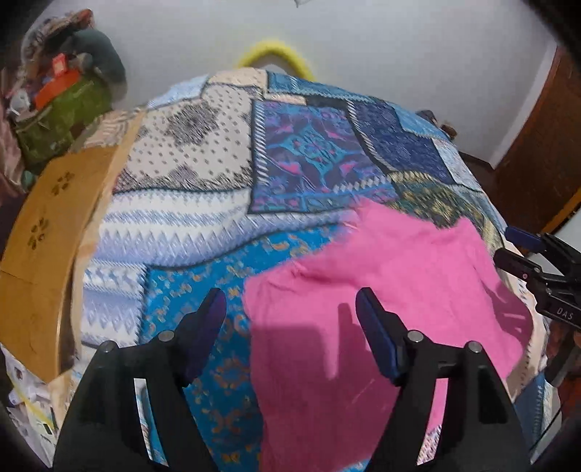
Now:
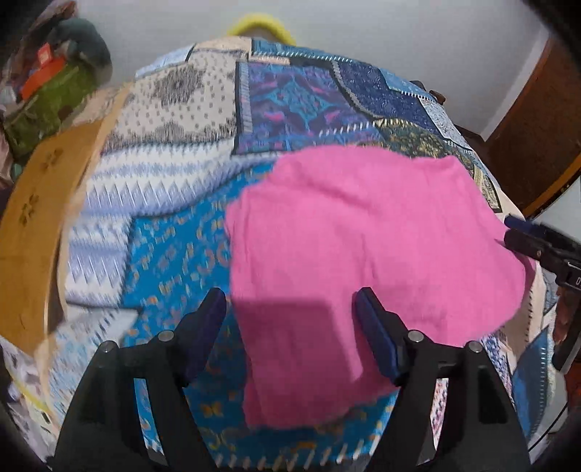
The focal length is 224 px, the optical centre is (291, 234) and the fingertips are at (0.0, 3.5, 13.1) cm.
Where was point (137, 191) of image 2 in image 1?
[151, 240]
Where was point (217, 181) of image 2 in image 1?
[233, 242]
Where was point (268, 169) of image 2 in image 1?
[285, 240]
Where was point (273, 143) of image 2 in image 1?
[289, 201]
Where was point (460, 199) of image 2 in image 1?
[468, 269]
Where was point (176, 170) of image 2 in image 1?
[190, 220]
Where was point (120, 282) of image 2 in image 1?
[136, 330]
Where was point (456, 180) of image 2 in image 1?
[467, 248]
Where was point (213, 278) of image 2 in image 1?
[231, 346]
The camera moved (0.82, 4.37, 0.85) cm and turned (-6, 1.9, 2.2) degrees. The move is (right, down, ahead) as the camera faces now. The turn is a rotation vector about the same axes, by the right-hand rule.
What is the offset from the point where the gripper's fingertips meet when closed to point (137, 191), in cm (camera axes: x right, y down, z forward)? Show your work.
In image 1: (151, 240)
Lens distortion: too large to triangulate
Depth ≈ 23.1 cm
Right of the camera ≈ -19.6 cm
Down from the camera ≈ -5.5 cm
Offset = (right, down, depth) − fingertips = (-19.6, -5.5, 23.1) − (0.0, 3.5, 13.1) = (-19.6, -9.0, 10.0) cm
Would the fingertips close on that exact spot? no
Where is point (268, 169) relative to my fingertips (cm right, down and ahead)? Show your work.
In image 1: (285, 240)
Lens distortion: small
Without the rotation = (285, 240) rotated by (6, -1.9, -2.2) degrees = (277, 217)
Parallax in y = 217 − 169 = 48 px
Pixels from centre = 217 − 234 = -17 px
Depth = (focal length × move down − pixels from centre × move ahead) / parallax = (224 × 4.37 − (-17) × 0.85) / 48 = (978.88 − (-14.45)) / 48 = 993.33 / 48 = 20.7 cm
Right of the camera ≈ -2.2 cm
Down from the camera ≈ -6.2 cm
Offset = (right, down, depth) − fingertips = (-2.2, -6.2, 20.7) − (0.0, 3.5, 13.1) = (-2.2, -9.7, 7.6) cm
Would the fingertips close on that exact spot? no
